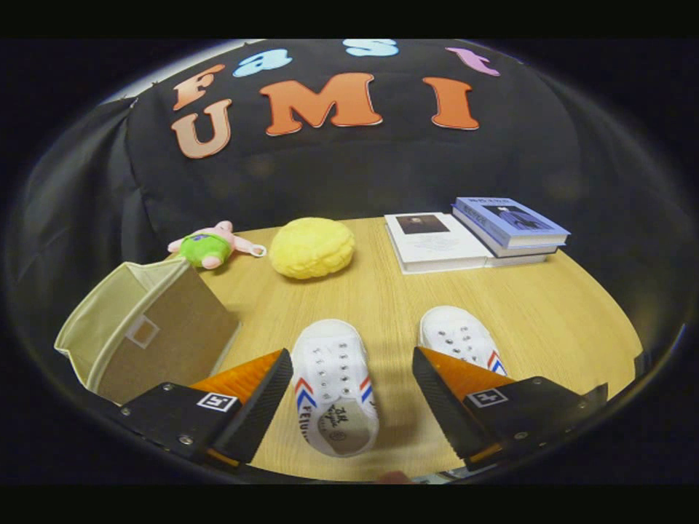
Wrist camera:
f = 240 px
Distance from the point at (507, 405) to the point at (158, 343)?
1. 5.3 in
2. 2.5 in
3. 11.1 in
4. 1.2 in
3

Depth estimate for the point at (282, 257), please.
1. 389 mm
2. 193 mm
1

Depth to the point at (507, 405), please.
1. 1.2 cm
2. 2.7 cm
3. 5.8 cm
3

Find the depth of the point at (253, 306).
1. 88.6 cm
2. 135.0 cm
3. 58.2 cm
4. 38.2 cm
4

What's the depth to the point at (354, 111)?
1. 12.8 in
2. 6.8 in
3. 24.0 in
3

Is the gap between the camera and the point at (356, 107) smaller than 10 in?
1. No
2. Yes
1

